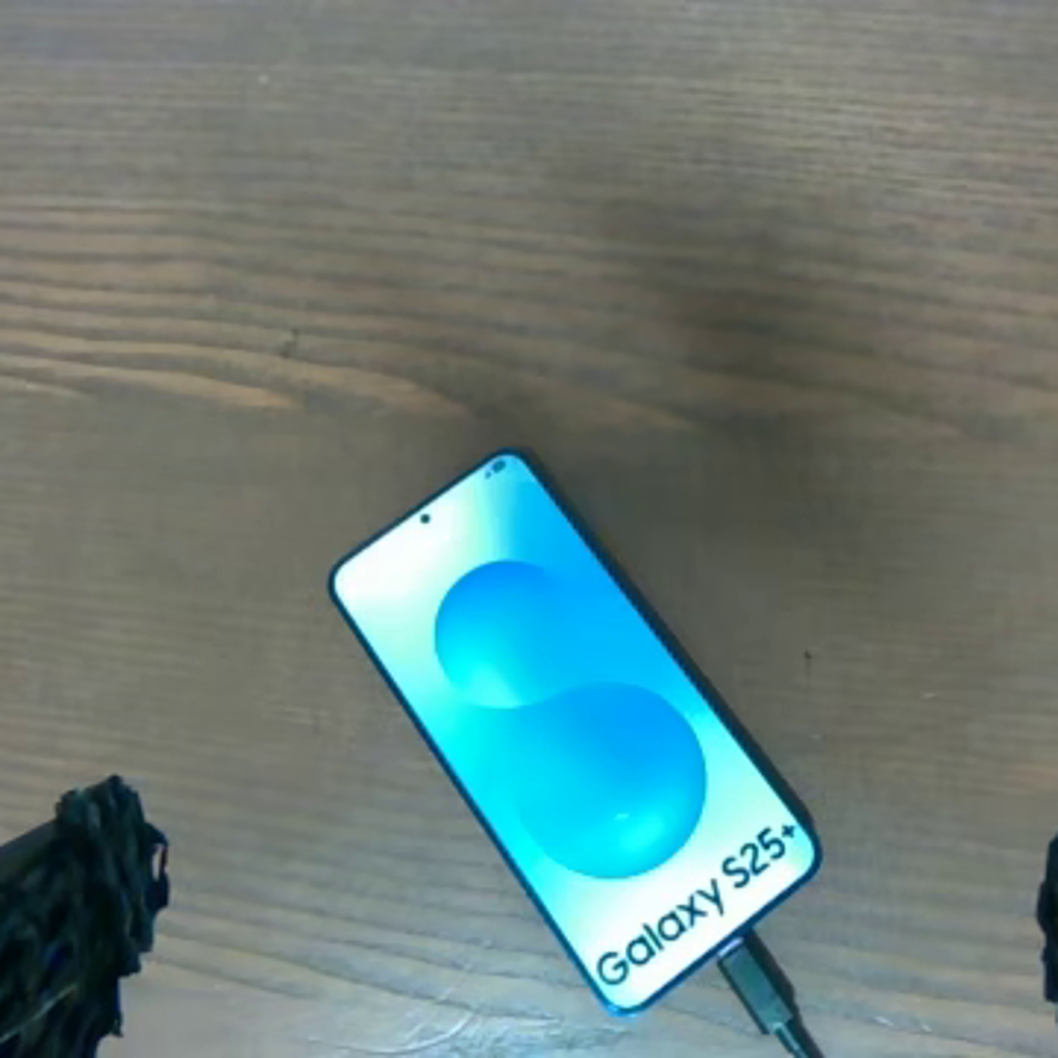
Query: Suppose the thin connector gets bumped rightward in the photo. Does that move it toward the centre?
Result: No.
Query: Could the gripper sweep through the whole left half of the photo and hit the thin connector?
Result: No.
